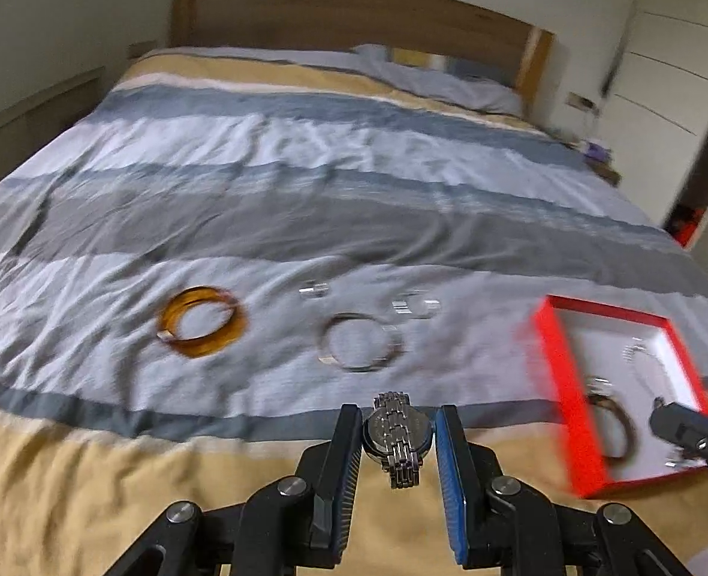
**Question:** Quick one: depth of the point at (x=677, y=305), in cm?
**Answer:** 44.0 cm, roughly.

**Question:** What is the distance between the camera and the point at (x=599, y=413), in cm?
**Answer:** The camera is 28.1 cm from the point at (x=599, y=413).

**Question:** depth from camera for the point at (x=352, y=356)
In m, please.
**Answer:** I'd say 0.304 m.

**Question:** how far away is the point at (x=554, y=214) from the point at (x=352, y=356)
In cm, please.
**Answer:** Roughly 52.5 cm in a straight line.

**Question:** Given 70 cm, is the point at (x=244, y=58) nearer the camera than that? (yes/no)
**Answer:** no

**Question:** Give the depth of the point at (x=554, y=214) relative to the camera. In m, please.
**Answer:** 0.612 m, roughly.

